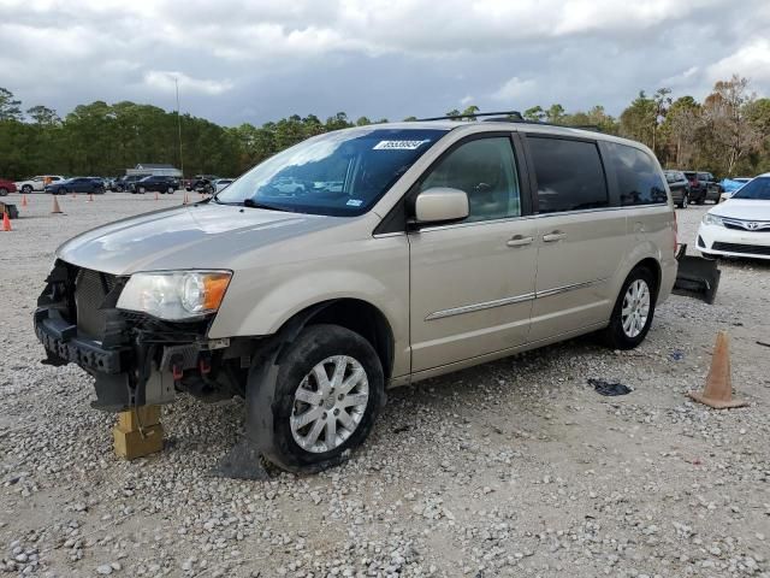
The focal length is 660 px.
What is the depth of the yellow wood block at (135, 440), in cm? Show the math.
Opposite edges: (113, 443), (163, 443)
Actual size ≈ 27.4 cm
Apparent size = 163 - 113 = 50 px
Depth = focal length * actual size / apparent size = 660 * 27.4 / 50 = 361.7 cm
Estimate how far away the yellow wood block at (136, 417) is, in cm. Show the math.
Opposite edges: (117, 420), (160, 416)
Actual size ≈ 23.2 cm
Apparent size = sqrt((160 - 117)^2 + (420 - 416)^2) = 43 px
Depth = focal length * actual size / apparent size = 660 * 23.2 / 43 = 356.1 cm
